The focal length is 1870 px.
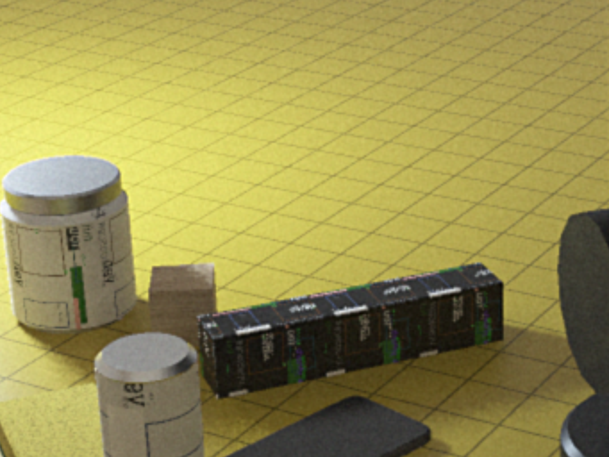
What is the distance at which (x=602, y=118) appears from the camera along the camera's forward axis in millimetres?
1683

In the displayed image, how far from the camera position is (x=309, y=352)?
4.036 feet

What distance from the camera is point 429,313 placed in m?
1.250

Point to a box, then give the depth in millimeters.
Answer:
(349, 329), 1234 millimeters

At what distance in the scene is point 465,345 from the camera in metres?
1.269

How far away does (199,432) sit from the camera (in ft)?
3.274
